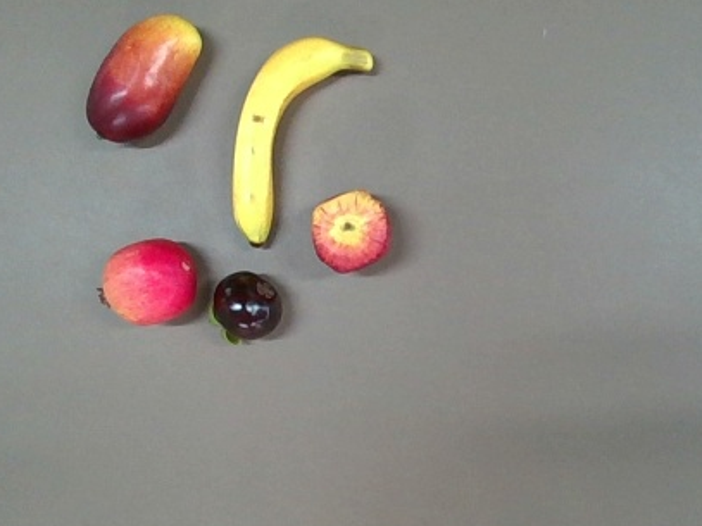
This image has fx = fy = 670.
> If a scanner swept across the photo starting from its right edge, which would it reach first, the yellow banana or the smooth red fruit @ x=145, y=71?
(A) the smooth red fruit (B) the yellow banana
(B) the yellow banana
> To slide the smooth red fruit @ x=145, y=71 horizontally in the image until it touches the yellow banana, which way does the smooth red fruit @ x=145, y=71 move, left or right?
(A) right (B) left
(A) right
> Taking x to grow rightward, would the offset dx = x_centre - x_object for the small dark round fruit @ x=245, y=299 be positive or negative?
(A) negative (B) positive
(B) positive
